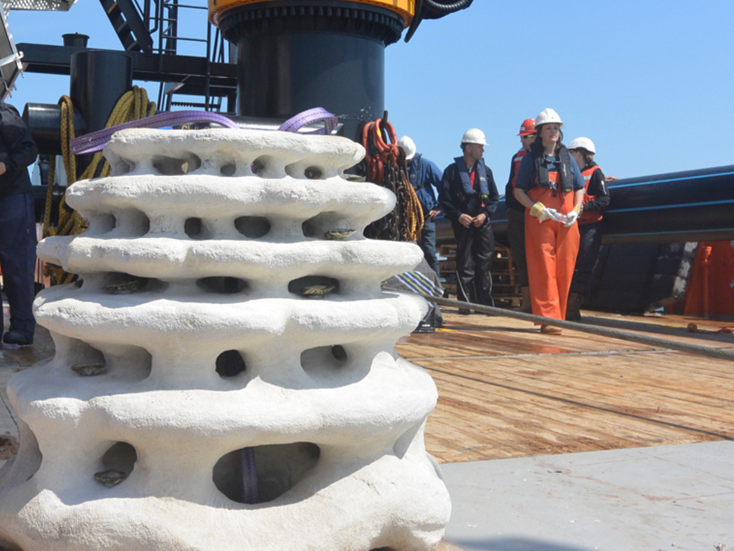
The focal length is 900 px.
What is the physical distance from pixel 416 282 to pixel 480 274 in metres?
3.82

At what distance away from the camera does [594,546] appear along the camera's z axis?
80.1 inches

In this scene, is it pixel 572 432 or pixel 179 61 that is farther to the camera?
pixel 179 61

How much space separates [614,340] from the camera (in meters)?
7.03

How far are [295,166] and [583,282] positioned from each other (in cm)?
615

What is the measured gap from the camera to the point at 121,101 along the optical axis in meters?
3.36

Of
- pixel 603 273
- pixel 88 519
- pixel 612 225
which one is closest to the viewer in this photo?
pixel 88 519

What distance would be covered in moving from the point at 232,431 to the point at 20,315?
13.5 ft

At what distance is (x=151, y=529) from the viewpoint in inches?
68.2

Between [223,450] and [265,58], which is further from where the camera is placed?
[265,58]

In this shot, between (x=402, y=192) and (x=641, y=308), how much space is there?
6.62 meters

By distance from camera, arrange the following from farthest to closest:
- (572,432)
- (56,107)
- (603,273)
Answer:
1. (603,273)
2. (56,107)
3. (572,432)

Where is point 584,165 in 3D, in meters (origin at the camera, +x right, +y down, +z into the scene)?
(2.00, -1.02, 8.31)

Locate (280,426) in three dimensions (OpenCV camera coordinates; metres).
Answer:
(-0.17, 0.30, 1.78)

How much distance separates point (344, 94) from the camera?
4.69 m

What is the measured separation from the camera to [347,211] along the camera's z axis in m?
2.07

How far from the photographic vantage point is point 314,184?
2.00 meters

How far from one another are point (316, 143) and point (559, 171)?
5.30m

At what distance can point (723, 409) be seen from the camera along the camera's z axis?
151 inches

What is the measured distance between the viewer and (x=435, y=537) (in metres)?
1.95

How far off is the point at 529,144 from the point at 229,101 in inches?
166

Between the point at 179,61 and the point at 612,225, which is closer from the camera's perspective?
the point at 612,225

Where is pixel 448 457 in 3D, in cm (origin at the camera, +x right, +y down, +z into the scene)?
(25, 56, 282)
